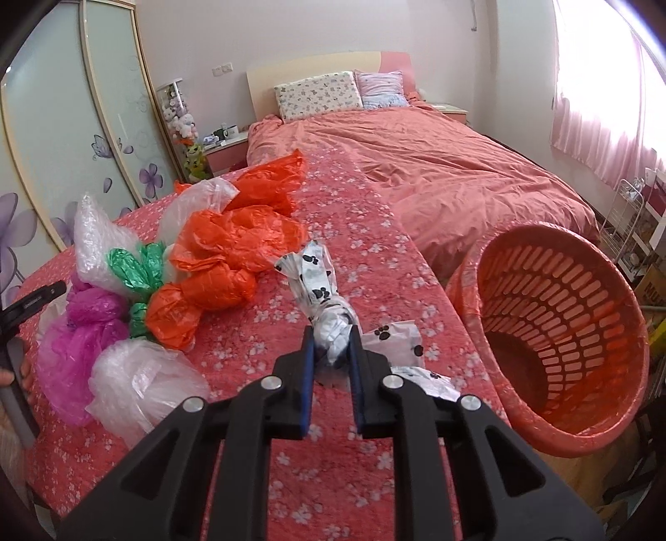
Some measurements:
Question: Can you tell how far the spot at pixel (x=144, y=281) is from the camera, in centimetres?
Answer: 18.7 cm.

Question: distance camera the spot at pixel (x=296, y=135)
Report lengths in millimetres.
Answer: 1461 mm.

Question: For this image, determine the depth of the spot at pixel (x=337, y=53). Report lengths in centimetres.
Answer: 160.0 cm.

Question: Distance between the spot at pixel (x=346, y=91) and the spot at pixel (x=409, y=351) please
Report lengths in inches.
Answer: 86.1 in.

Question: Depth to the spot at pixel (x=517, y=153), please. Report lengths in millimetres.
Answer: 2001 mm.

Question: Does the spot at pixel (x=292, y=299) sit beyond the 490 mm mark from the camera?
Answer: No.

